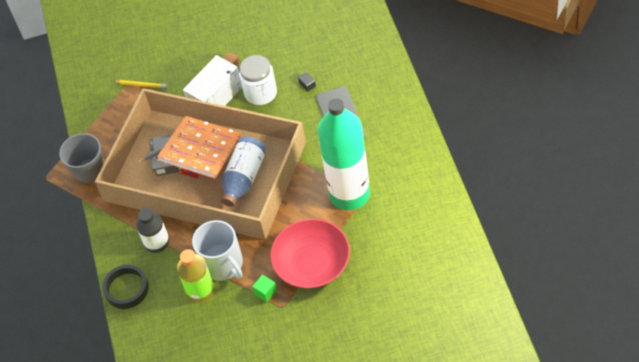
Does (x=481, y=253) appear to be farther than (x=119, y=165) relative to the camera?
No

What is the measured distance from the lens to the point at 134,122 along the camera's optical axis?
9.068 ft

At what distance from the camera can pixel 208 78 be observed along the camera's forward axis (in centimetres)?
278.2

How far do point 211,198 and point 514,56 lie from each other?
5.138ft

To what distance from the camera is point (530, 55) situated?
3923 millimetres

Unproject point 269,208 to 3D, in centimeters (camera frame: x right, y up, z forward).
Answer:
(-10.4, -5.7, 258.9)

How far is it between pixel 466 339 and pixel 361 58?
754 mm

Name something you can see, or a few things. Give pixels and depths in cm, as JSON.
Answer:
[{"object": "bottle", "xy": [242, 169], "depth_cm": 264.0}, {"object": "bowl", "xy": [310, 253], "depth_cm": 257.7}]

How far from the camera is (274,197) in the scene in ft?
8.555

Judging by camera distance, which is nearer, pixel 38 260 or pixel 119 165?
pixel 119 165

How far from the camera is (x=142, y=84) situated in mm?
2875

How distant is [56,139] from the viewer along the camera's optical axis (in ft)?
12.900

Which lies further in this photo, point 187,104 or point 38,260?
point 38,260

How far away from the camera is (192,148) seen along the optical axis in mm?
2625

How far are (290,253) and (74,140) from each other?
1.815 feet

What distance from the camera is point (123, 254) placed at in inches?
103.57

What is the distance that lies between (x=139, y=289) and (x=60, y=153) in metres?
0.362

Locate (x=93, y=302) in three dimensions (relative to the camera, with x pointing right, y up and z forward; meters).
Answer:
(-0.651, -0.351, 3.584)
